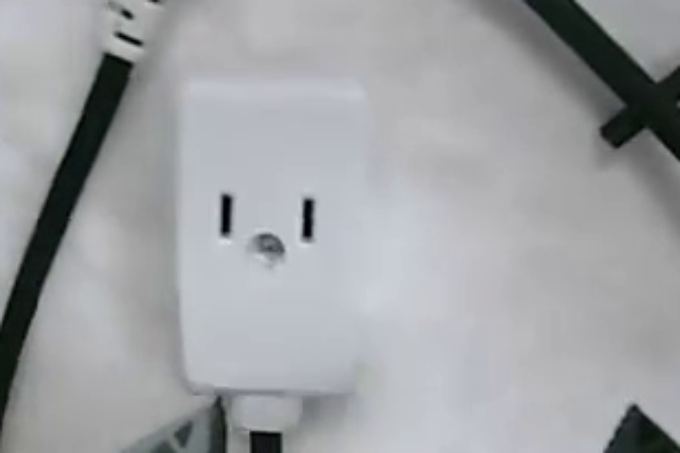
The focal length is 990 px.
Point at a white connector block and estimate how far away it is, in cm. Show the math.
Pixel: (272, 153)
Opposite edges: (263, 430), (276, 83)
Span in the image = √((276 - 263)² + (430 - 83)²) = 347 px
Physical span ≈ 6.0 cm
Distance = focal length · physical span / span in the image = 990 · 6.0 / 347 = 17.1 cm
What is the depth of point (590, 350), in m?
0.167
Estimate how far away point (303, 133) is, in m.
0.158
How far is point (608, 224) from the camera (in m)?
0.162
